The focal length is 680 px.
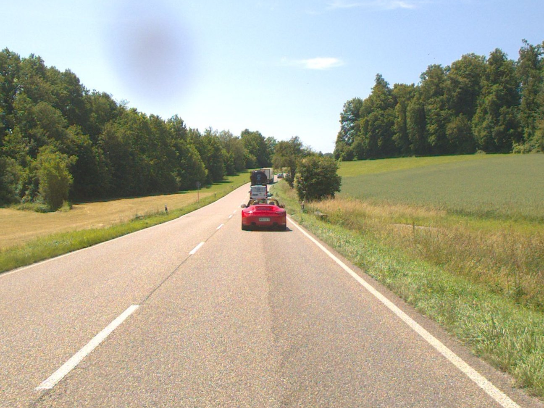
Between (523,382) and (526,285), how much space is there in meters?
10.1

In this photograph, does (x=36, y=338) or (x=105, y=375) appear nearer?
(x=105, y=375)

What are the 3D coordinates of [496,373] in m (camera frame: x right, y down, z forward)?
(1.96, 1.41, 5.94)

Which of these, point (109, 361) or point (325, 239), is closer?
point (109, 361)

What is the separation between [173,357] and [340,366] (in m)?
1.62

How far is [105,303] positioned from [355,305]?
3642 millimetres

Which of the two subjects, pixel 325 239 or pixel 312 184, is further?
pixel 312 184

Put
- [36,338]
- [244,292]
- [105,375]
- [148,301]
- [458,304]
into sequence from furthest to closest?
1. [244,292]
2. [148,301]
3. [458,304]
4. [36,338]
5. [105,375]

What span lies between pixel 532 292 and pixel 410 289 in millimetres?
5305

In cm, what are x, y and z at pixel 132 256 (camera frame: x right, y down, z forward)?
(-370, 131, 1798)

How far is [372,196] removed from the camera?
258ft

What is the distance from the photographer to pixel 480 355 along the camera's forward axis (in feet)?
21.5

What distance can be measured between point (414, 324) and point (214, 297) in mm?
3299

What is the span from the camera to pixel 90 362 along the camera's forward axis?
6.37 m

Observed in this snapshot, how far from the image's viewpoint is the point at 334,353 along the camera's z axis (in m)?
6.67

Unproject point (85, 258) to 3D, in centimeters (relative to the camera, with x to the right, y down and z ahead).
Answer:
(-501, 140, 1829)

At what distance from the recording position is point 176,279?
12622 millimetres

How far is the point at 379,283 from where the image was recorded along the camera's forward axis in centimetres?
1195

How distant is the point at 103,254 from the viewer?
1911cm

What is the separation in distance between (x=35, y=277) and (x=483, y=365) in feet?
33.2

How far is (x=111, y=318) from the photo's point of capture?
8610 millimetres

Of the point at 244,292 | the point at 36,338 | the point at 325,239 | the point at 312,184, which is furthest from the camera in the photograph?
the point at 312,184

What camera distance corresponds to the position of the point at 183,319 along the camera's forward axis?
855 centimetres
